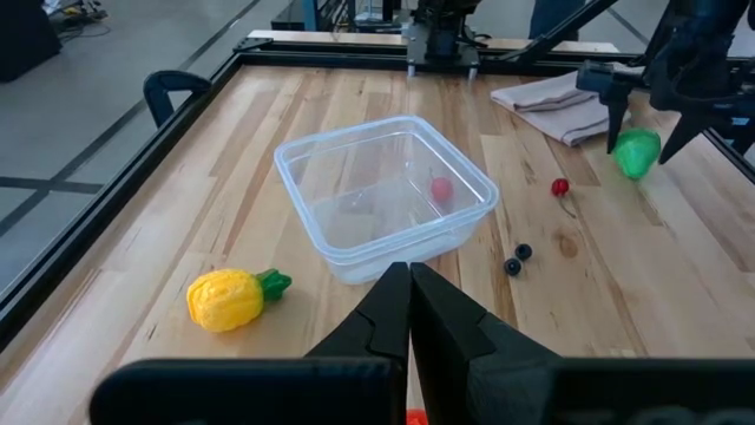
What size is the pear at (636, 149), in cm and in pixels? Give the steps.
Physical size ~ 6.1 cm
Edges: (627, 176), (645, 127)
Size in pixels = sqrt((645 - 627)**2 + (176 - 127)**2) = 52 px
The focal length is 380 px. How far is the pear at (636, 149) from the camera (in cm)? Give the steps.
Distance = focal length * physical size / size in pixels = 380 * 6.1 / 52 = 44.6 cm
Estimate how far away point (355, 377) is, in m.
0.034
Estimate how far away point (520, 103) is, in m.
0.558
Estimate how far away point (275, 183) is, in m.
0.447
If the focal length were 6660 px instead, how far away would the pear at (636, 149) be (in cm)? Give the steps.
Distance = focal length * physical size / size in pixels = 6660 * 6.1 / 52 = 781.3 cm
